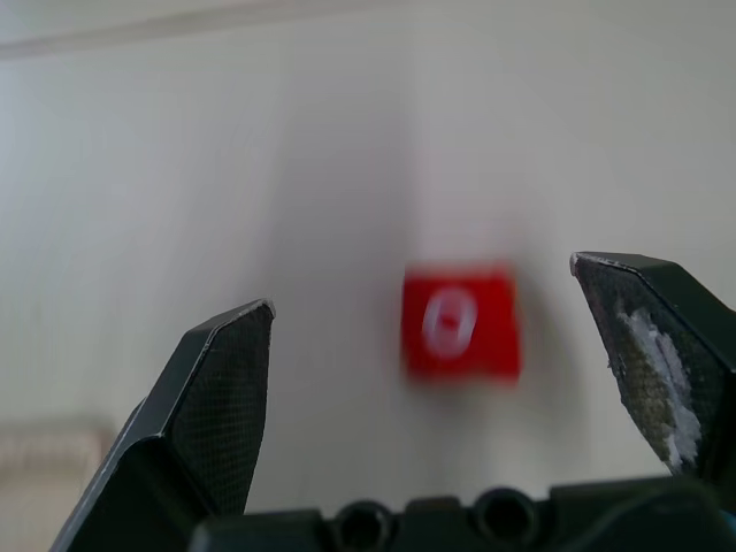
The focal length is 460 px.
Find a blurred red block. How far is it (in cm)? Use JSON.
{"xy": [460, 322], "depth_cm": 11.1}
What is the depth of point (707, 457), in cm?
6.3
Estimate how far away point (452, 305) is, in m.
0.113
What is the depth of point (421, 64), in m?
0.165
